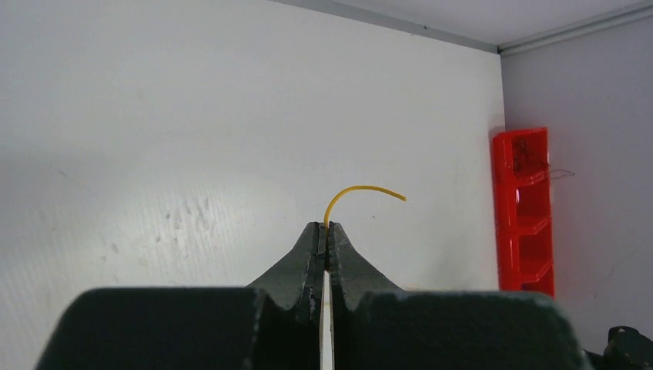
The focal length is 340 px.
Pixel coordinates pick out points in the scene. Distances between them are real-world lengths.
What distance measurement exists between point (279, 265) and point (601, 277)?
1.049 m

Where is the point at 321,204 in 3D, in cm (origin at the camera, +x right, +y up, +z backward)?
(-1.2, -3.0, -46.6)

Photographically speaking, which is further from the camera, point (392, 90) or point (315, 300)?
point (392, 90)

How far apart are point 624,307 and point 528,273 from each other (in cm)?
24.5

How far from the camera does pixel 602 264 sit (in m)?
0.823

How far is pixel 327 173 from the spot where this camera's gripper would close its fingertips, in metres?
0.328

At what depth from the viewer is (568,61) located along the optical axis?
799mm

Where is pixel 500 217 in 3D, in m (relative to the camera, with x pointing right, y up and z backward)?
(0.435, -0.088, -0.835)

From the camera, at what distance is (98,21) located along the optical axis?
298 mm

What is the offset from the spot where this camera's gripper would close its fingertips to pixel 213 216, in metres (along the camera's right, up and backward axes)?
(-0.126, -0.019, -0.215)

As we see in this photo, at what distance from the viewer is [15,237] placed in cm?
25.8

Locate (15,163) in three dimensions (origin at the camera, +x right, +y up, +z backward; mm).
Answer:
(-250, 15, -260)

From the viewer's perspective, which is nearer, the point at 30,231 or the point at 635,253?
the point at 30,231

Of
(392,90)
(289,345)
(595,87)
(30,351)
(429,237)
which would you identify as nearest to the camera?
(289,345)

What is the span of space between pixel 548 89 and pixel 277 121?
772mm

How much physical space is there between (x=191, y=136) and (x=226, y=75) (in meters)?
0.083

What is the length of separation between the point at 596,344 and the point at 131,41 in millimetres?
1203

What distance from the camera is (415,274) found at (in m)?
0.616

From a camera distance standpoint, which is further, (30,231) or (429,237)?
(429,237)

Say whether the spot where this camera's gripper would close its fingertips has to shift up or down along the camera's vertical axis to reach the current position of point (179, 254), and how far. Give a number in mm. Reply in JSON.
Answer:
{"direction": "down", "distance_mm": 55}

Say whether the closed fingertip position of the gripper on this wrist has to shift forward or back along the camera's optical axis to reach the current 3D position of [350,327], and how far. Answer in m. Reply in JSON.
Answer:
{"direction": "back", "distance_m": 0.105}

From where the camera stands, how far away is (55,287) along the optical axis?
0.274 metres

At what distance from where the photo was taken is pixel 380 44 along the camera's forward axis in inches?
21.92

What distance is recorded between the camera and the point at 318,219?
46.3 cm

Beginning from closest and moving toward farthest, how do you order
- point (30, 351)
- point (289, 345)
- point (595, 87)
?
point (289, 345)
point (30, 351)
point (595, 87)

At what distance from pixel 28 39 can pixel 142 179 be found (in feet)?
0.455

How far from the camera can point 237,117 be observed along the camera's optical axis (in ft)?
1.267
